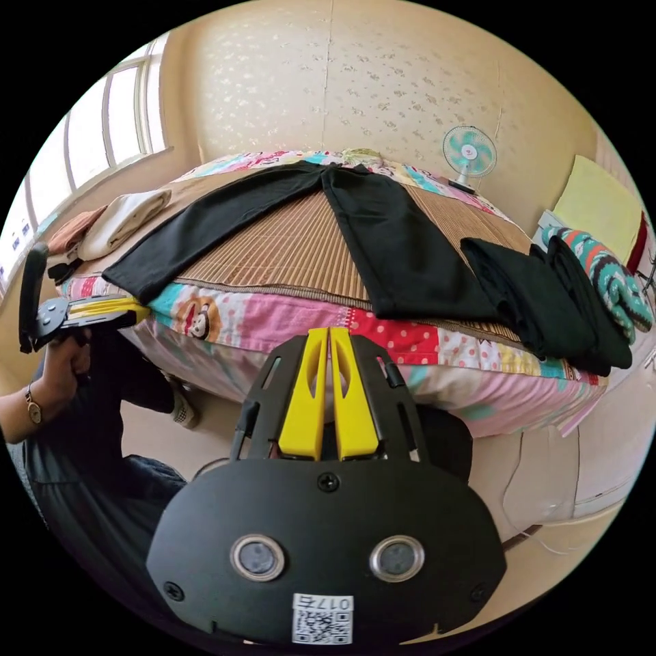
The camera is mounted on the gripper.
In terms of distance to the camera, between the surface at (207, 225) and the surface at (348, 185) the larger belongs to the surface at (348, 185).
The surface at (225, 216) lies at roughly 337 millimeters from the camera.
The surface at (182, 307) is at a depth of 208 millimeters.
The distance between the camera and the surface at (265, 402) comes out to 72 millimeters.
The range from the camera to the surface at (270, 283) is 213 millimeters.
